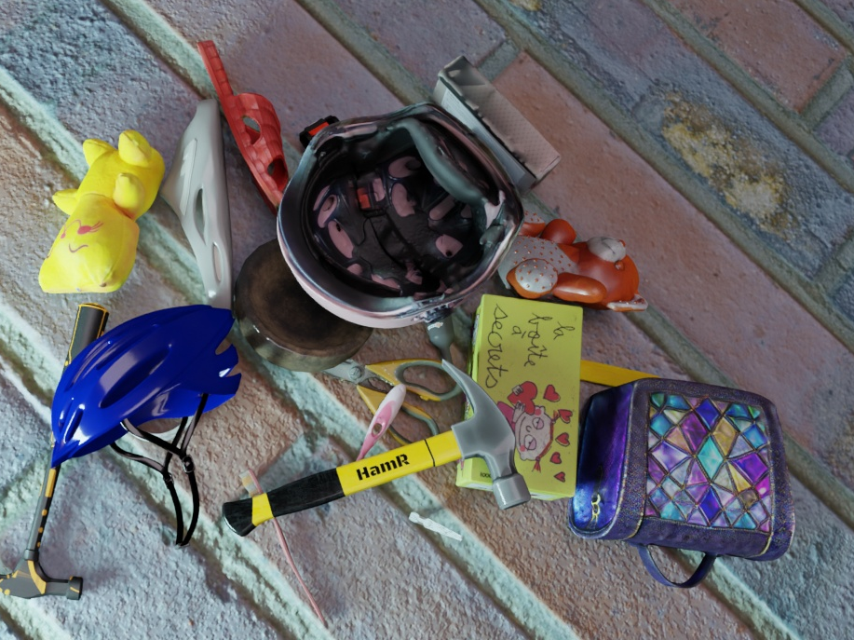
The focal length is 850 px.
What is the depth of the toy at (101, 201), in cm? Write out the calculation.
Opposite edges: (128, 129), (71, 293)
Actual size ≈ 19.7 cm
Size in the image = √((128 − 71)² + (293 − 129)²) = 174 px
Distance from the camera = focal length × actual size / size in the image = 850 × 19.7 / 174 = 96.2 cm
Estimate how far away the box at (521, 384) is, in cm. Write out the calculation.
Opposite edges: (555, 303), (534, 498)
Actual size ≈ 22.6 cm
Size in the image = √((555 − 534)² + (498 − 303)²) = 196 px
Distance from the camera = focal length × actual size / size in the image = 850 × 22.6 / 196 = 98.0 cm
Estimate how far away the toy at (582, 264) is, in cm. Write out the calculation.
Opposite edges: (498, 273), (647, 305)
Actual size ≈ 18.4 cm
Size in the image = √((647 − 498)² + (305 − 273)²) = 152 px
Distance from the camera = focal length × actual size / size in the image = 850 × 18.4 / 152 = 102.9 cm
